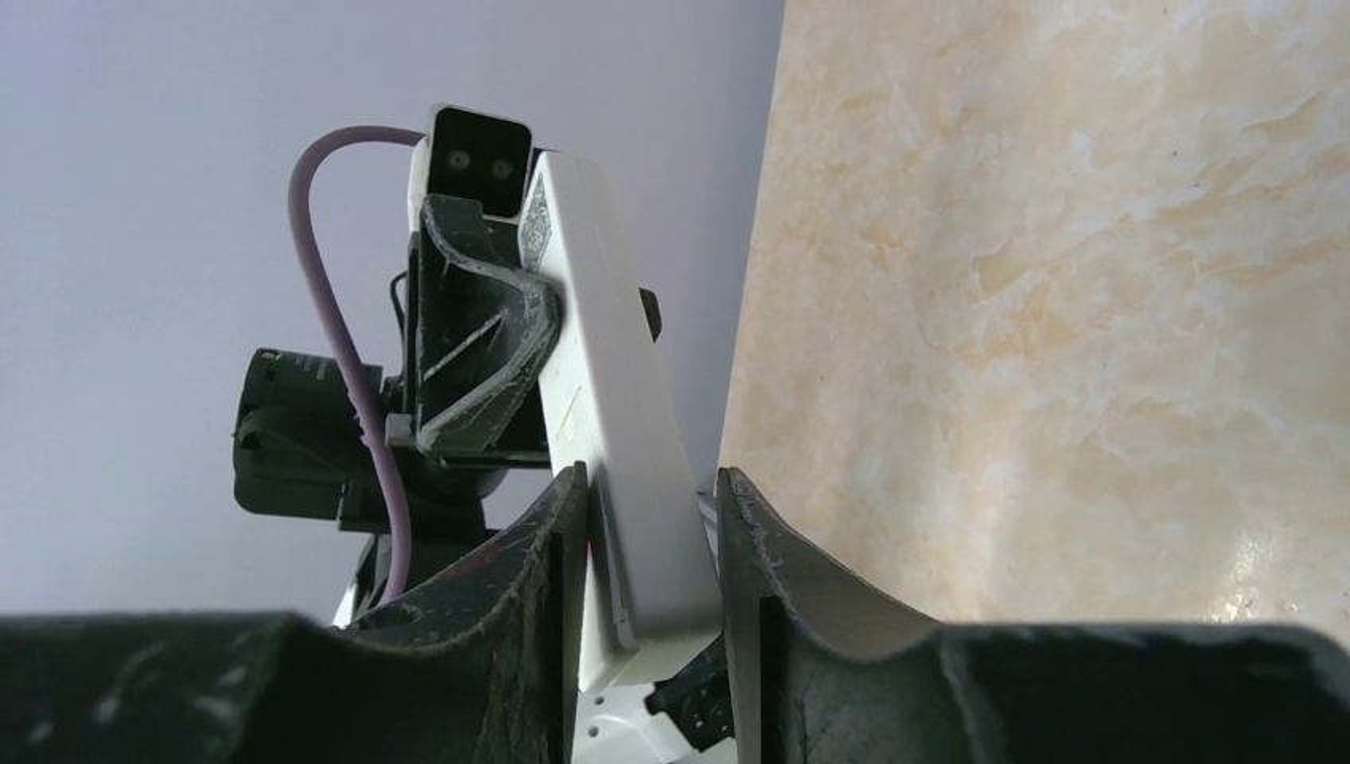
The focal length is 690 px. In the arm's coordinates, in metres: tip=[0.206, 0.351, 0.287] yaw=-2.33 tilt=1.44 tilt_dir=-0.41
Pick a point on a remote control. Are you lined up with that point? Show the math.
Remote control: pixel (613, 430)
Where the gripper would land, going straight down: right of the picture
Error right in the picture: about 0.002 m
Error up in the picture: about 0.009 m
Picture right, in the arm's axes = (cos(yaw), sin(yaw)) = (cos(-2.33), sin(-2.33)) = (-0.688, -0.725)
Picture up, in the arm's axes = (-sin(yaw), cos(yaw)) = (0.725, -0.688)
Move = error right * picture right + error up * picture up = 0.002 * (-0.688, -0.725) + 0.009 * (0.725, -0.688) = (0.005, -0.008) m
New position = tip + move = (0.206, 0.351) + (0.005, -0.008) = (0.211, 0.343) m
Length of the move = sqrt(0.005^2 + (-0.008)^2) = 0.009 m
Lined up (within 0.02 m)? 0.009 < 0.02, so yes
